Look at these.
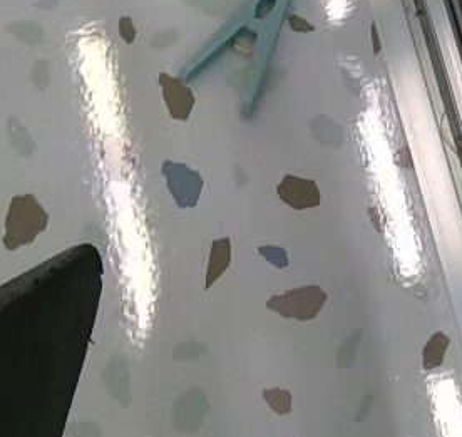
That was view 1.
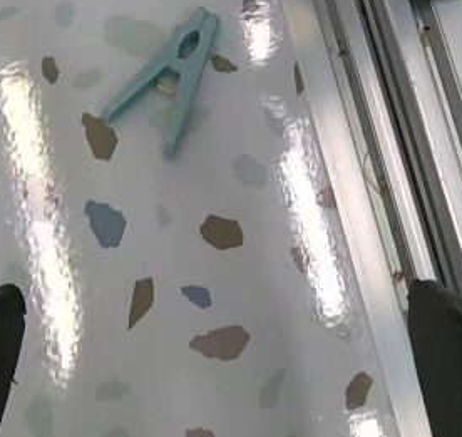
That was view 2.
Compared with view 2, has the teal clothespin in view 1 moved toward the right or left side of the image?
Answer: right
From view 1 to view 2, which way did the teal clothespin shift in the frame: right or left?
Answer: left
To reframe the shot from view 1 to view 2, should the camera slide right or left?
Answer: right
